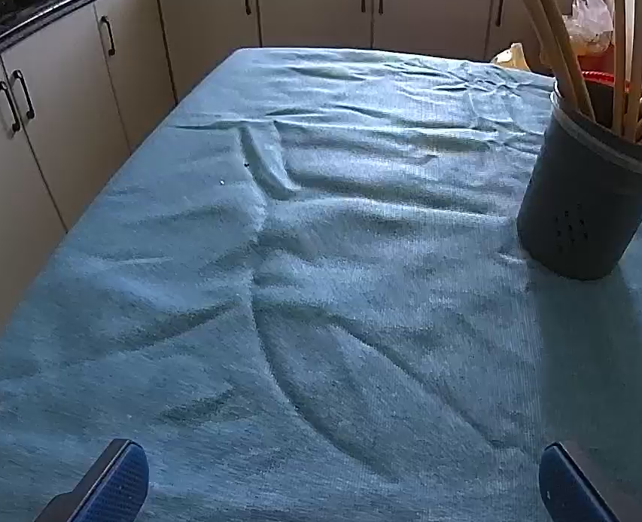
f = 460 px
[request] Okay, pixel (573, 40) versus pixel (308, 67): which one's closer to the camera?
[reply] pixel (308, 67)
[request] Okay, pixel (447, 511) versus pixel (134, 194): which one's closer to the camera?
[reply] pixel (447, 511)
[request] Okay, pixel (595, 65) versus pixel (407, 164): which one's closer to the camera?
[reply] pixel (407, 164)
[request] Can you tell how far pixel (59, 266) is from the camera? In millimetres, please. A rough figure will do. Just the number.
[reply] 267
[request] I need the actual distance from pixel (595, 65) to pixel (308, 67), not the on-screen one. In millimetres, please. A rough figure will do. Just the number.
[reply] 1026
[request] How far is pixel (59, 266) away from pixel (134, 194)? In millimetres, please. A rough figure will do. Just the number.
[reply] 81
